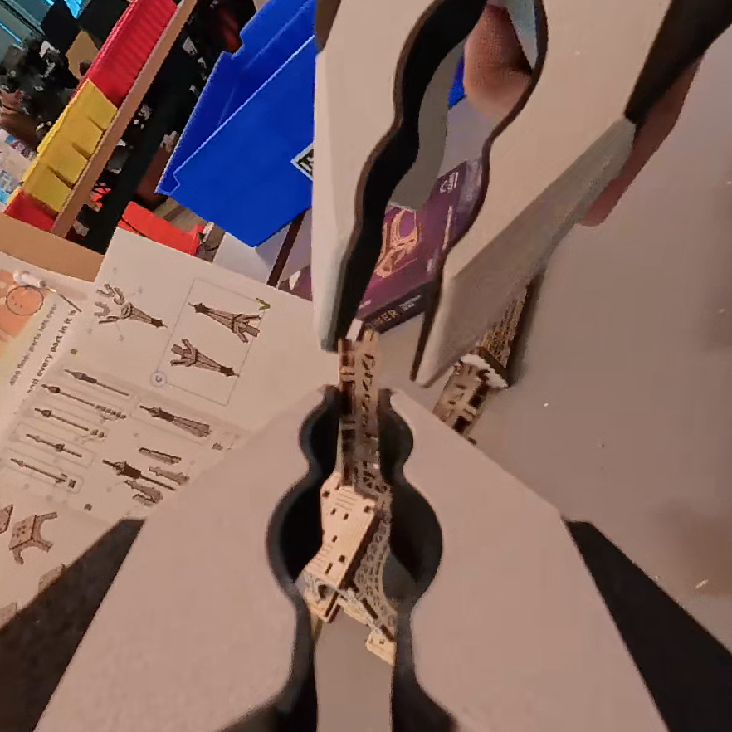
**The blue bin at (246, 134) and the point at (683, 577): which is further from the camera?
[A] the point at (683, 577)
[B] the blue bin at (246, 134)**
B

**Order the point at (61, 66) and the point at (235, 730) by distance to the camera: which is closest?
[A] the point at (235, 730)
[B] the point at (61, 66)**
A

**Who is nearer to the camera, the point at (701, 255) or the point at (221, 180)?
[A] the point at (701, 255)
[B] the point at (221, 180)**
A

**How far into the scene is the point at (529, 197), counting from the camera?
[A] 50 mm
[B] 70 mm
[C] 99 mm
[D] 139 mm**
D

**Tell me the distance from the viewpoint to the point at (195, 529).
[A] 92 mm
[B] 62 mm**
A

